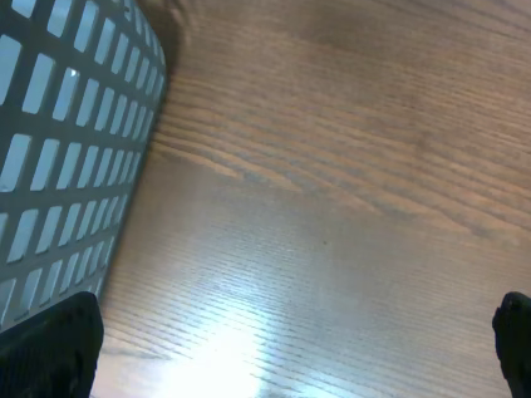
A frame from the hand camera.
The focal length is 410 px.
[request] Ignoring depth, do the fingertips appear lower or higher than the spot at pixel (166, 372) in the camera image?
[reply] Higher
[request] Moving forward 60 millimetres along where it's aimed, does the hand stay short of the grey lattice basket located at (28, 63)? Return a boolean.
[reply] True
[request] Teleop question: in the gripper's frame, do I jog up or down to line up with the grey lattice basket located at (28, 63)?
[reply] up
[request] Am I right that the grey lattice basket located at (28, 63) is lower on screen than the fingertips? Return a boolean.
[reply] False
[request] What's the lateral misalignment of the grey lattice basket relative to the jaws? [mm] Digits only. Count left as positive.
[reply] +111
